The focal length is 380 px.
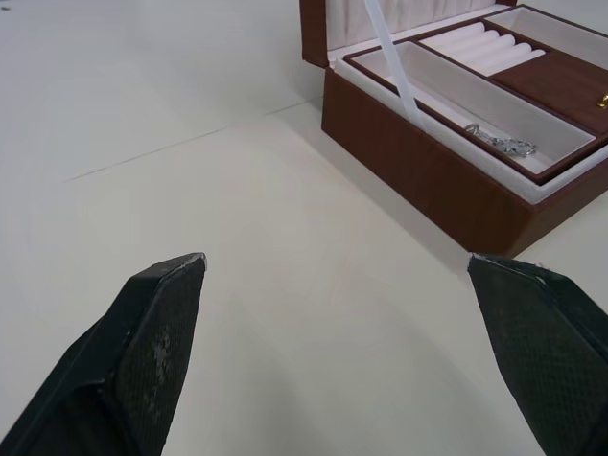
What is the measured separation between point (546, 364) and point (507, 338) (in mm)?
13

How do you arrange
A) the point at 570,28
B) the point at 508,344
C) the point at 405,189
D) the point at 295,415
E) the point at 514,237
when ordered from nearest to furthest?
the point at 508,344 → the point at 295,415 → the point at 514,237 → the point at 405,189 → the point at 570,28

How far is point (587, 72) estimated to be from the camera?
0.254 m

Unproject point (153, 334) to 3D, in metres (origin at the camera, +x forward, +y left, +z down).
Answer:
(0.067, 0.027, 0.019)

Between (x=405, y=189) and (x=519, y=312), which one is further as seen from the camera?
(x=405, y=189)

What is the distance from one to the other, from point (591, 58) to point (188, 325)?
389mm

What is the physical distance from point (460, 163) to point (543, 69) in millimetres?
124

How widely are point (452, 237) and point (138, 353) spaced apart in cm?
20.4

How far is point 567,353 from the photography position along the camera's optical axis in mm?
64

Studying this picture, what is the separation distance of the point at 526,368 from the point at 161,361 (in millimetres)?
72

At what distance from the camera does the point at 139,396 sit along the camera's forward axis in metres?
0.061

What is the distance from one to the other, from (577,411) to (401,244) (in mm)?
166

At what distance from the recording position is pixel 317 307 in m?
0.195

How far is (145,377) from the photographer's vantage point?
63 mm

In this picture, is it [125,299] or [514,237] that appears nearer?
[125,299]

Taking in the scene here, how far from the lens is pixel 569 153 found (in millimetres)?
212

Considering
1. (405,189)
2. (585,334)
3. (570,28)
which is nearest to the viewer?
(585,334)

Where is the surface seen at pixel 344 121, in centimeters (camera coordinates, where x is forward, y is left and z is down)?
(27.2, -2.9, -7.7)

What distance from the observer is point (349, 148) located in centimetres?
28.1

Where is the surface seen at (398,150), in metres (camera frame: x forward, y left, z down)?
(0.238, -0.060, -0.049)

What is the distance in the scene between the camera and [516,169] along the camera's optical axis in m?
0.185

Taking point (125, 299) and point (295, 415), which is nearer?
point (125, 299)

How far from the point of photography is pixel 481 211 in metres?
0.201
